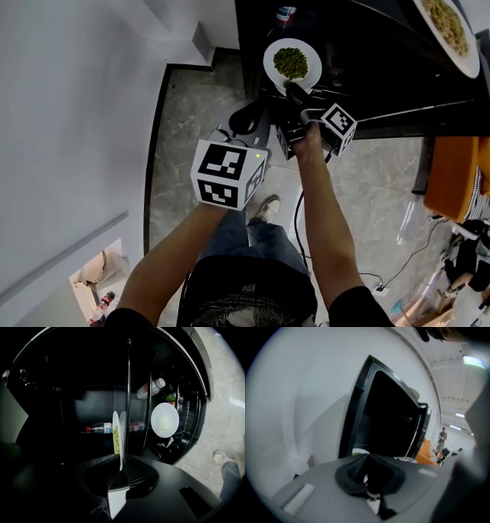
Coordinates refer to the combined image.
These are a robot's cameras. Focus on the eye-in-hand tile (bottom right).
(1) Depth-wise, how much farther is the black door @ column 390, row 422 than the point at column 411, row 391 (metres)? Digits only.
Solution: 0.231
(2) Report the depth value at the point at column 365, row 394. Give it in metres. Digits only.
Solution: 0.121
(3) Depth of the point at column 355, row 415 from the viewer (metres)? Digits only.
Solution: 0.121
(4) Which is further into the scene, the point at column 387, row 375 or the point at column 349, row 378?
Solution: point at column 349, row 378
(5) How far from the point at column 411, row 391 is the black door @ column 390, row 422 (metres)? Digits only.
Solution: 0.264
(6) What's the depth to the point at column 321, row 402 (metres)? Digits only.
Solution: 0.352
